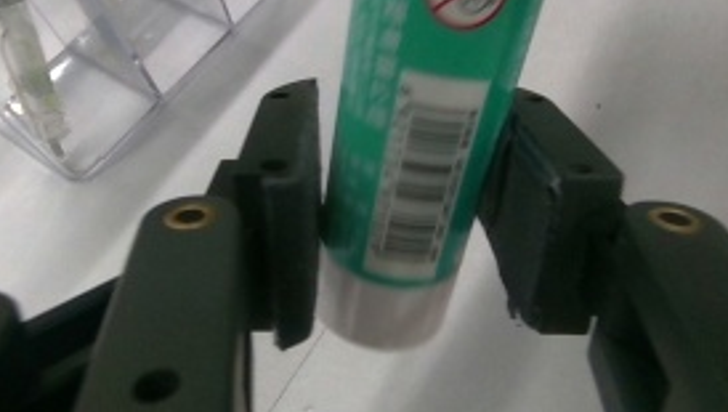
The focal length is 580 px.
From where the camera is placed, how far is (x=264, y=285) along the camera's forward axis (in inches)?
3.34

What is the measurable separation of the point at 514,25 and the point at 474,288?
104mm

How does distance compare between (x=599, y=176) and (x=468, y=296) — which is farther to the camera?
(x=468, y=296)

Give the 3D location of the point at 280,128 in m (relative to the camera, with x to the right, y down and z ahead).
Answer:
(-0.014, -0.013, 0.096)

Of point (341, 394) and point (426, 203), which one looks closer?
point (426, 203)

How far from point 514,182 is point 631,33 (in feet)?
0.49

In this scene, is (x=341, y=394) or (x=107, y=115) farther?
(x=107, y=115)

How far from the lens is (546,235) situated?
8.3cm

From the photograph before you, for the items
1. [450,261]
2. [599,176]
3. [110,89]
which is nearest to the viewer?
[599,176]

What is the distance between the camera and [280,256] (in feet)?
0.28

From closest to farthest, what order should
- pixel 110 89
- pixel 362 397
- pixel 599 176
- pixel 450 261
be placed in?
1. pixel 599 176
2. pixel 450 261
3. pixel 362 397
4. pixel 110 89

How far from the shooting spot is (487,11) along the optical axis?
7.6 cm

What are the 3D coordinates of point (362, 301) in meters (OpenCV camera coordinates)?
(0.000, 0.017, 0.102)

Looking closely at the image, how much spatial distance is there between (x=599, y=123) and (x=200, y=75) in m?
0.14

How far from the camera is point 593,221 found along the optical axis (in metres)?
0.08

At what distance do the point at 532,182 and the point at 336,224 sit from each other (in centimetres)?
3.3

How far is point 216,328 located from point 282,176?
29mm

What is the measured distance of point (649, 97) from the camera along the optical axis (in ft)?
0.64

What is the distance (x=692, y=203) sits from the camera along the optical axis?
174mm

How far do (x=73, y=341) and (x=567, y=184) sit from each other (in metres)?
0.07

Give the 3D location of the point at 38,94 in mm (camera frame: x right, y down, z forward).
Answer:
(-97, -33, 170)

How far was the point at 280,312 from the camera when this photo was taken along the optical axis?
0.286ft

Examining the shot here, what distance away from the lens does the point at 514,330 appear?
162mm
